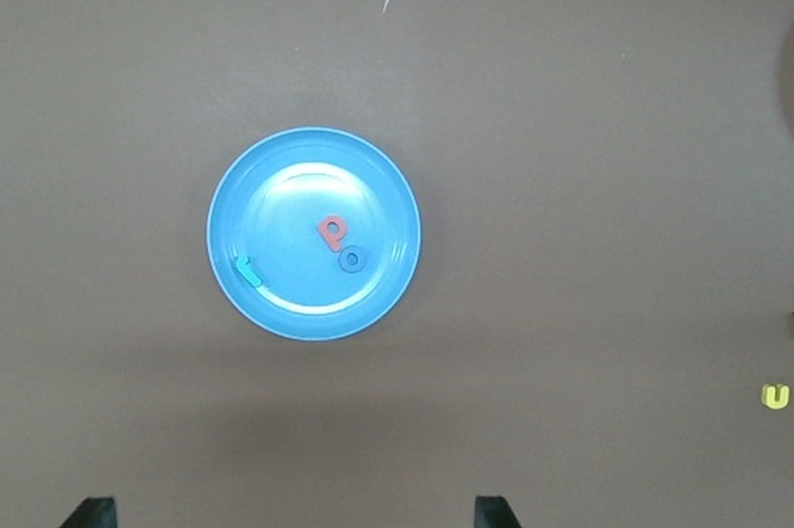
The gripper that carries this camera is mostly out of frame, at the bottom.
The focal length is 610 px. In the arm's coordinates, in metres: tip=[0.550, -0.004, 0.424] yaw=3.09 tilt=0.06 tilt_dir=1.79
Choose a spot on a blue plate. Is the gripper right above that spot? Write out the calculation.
Blue plate: at (311, 224)
Spot straight below the gripper: (318, 280)
Error right in the picture ≈ -0.005 m
Error up in the picture ≈ 0.055 m
Picture right, in the arm's axes = (cos(yaw), sin(yaw)) = (cos(3.09), sin(3.09)) = (-0.999, 0.052)
Picture up, in the arm's axes = (-sin(yaw), cos(yaw)) = (-0.052, -0.999)
Move = error right * picture right + error up * picture up = -0.005 * (-0.999, 0.052) + 0.055 * (-0.052, -0.999) = (0.002, -0.055) m
Goal = tip + move = (0.550, -0.004) + (0.002, -0.055) = (0.552, -0.059) m
Distance to move = sqrt(0.002^2 + (-0.055)^2) = 0.055 m
Lined up (within 0.02 m)? 0.055 >= 0.02, so no
